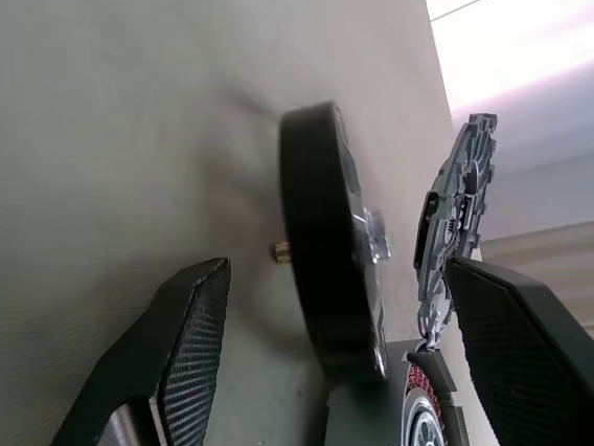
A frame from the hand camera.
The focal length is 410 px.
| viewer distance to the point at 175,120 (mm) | 112 |
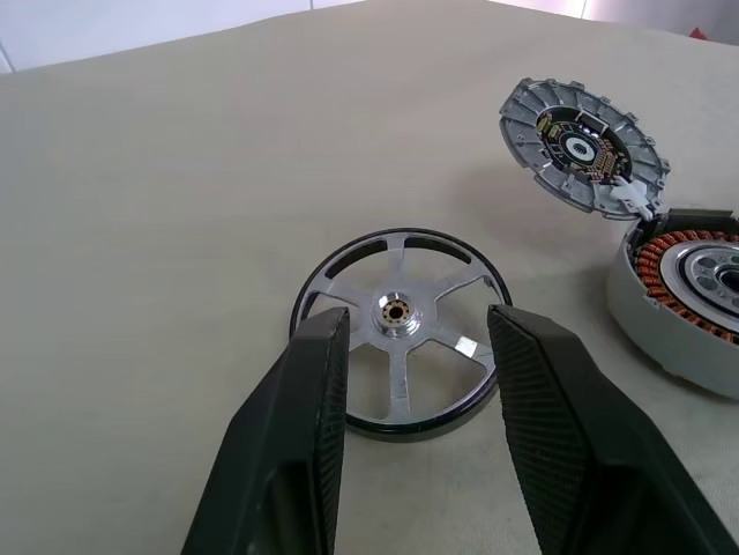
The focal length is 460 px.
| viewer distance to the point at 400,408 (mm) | 154 |
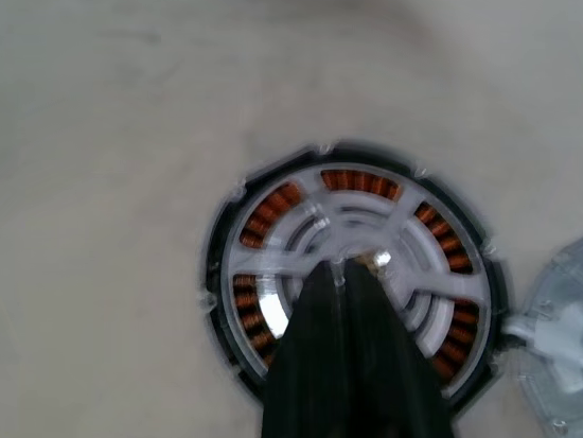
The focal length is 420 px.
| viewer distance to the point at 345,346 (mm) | 71 |
